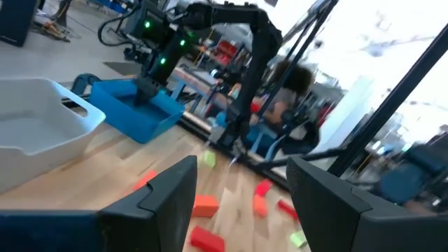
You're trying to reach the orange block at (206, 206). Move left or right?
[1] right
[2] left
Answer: 2
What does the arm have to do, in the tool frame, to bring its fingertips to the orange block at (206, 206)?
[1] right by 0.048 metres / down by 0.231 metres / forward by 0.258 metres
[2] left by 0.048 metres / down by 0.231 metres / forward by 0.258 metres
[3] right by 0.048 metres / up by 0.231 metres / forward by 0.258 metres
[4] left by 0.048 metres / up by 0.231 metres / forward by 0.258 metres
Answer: 2
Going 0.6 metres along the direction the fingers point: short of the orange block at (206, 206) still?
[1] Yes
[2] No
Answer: 2
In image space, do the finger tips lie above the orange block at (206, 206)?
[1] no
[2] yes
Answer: 2
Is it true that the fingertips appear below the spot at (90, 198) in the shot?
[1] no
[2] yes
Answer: 1
